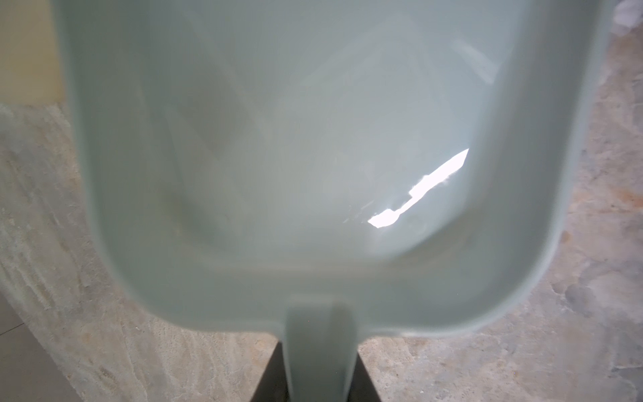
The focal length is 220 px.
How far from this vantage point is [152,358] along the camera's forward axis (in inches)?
9.97

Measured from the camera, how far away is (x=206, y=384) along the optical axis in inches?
9.64

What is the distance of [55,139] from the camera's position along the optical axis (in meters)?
0.22

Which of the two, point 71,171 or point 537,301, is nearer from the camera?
point 537,301

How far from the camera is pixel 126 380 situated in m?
0.27

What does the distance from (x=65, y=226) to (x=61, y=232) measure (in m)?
0.01

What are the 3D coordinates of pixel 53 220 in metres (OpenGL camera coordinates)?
(-0.279, -0.007, -0.241)

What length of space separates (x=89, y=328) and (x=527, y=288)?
0.44 m

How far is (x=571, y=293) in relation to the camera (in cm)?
15.9

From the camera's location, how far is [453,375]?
188 millimetres

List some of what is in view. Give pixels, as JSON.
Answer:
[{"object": "pale blue plastic dustpan", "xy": [278, 156]}]

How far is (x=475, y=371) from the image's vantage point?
0.603 feet

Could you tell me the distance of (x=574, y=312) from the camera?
0.16m

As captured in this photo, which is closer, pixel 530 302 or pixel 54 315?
pixel 530 302

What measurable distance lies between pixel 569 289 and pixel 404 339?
0.393 feet

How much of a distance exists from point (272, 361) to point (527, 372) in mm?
218

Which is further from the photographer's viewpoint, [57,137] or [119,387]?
[119,387]

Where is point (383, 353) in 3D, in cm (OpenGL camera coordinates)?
(6.3, -11.5, -19.6)
